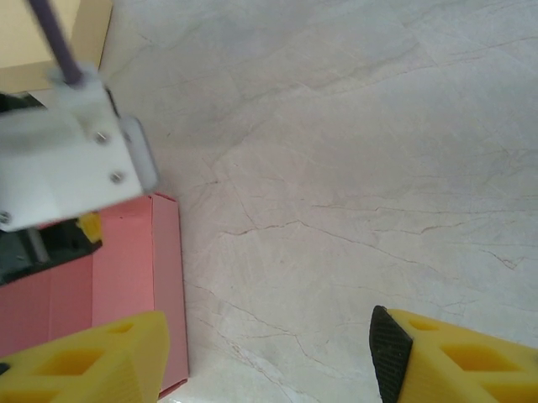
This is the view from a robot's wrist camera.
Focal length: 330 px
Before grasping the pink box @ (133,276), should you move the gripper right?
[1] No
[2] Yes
[1] No
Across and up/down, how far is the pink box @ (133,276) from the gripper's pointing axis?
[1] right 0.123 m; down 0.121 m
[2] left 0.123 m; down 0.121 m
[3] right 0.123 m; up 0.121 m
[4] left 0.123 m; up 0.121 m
[2] left 0.123 m; down 0.121 m
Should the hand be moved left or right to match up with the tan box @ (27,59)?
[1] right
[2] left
[2] left
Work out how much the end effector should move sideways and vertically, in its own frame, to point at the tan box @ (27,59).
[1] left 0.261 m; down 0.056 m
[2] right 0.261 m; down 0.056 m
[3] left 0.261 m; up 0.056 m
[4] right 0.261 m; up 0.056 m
[3] left 0.261 m; up 0.056 m
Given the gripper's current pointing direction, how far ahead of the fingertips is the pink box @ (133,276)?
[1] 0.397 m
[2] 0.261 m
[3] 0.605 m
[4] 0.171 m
[4] 0.171 m
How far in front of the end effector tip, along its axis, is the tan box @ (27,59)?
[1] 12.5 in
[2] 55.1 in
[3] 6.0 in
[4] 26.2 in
[1] 12.5 in
